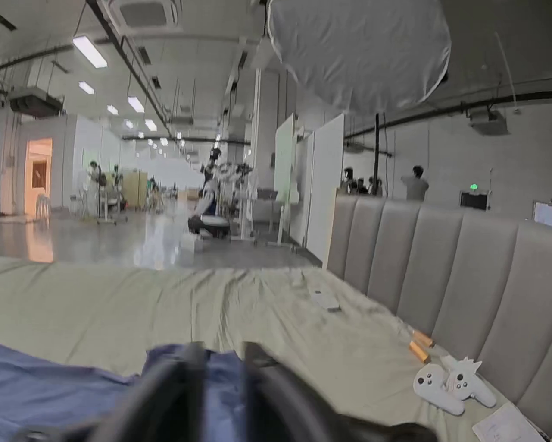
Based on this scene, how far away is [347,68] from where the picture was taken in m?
0.993

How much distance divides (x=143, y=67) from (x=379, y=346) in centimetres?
830.5

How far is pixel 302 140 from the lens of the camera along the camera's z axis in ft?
13.141

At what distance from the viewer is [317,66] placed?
1.040m

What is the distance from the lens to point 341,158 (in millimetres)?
2594

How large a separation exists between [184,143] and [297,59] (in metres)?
6.739

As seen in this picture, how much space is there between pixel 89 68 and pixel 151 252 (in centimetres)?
607.3

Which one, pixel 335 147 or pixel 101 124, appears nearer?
pixel 335 147

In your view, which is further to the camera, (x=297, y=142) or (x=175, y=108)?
(x=175, y=108)

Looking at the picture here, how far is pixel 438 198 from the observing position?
6.991 meters

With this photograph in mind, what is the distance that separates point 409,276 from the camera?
65.8 centimetres

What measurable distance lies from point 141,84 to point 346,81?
6.145 metres

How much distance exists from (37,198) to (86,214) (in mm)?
1453

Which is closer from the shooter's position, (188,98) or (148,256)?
(148,256)

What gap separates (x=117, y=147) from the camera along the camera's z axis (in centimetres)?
643.9

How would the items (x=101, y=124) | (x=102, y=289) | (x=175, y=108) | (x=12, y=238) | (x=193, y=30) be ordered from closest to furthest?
(x=102, y=289)
(x=12, y=238)
(x=193, y=30)
(x=101, y=124)
(x=175, y=108)

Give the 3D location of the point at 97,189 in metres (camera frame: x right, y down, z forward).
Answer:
(-4.409, -0.887, 4.968)

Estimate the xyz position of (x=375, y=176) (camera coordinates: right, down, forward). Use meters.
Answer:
(0.597, -0.265, 1.382)

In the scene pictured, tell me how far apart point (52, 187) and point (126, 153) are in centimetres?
254.0

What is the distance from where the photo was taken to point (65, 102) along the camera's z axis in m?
4.771

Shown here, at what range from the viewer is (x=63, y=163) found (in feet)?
15.930

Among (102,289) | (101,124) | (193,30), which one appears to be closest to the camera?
(102,289)

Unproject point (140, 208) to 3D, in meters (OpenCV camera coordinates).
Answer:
(-3.871, -0.413, 6.311)
